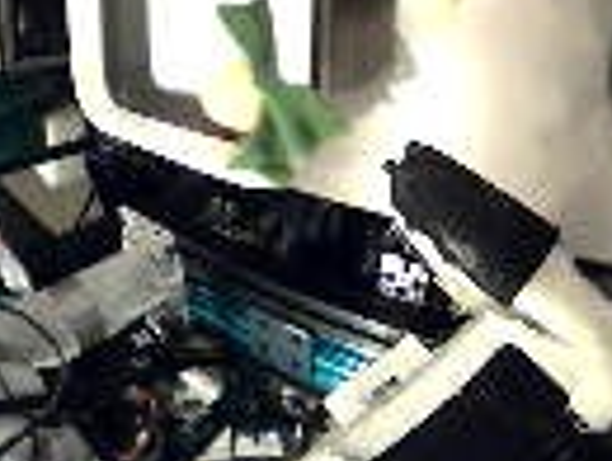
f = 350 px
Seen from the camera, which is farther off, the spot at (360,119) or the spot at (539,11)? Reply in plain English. The spot at (360,119), it's more distant.
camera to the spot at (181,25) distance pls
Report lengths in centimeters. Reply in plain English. It's about 34.6 cm away.
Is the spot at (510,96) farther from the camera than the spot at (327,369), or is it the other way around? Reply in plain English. Farther: the spot at (327,369)
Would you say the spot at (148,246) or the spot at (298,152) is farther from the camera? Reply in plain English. Looks like the spot at (148,246).
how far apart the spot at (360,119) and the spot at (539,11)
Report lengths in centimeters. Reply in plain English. roughly 18.4 cm
